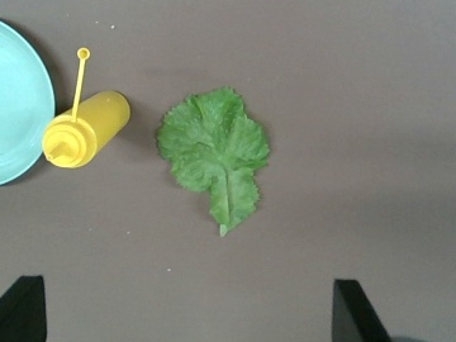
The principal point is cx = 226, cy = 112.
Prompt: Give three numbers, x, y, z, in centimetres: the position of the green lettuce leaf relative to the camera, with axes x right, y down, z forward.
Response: (-1.2, 4.1, 55.1)

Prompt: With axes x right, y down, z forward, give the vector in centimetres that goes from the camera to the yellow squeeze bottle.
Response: (-12.3, 1.9, 40.7)

